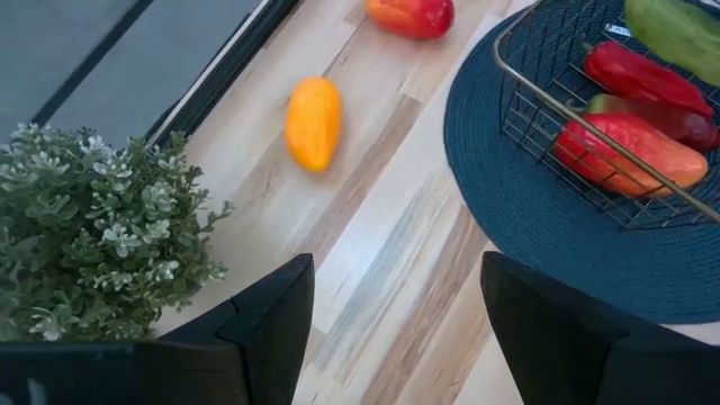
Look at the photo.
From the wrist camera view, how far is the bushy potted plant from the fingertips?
8.4in.
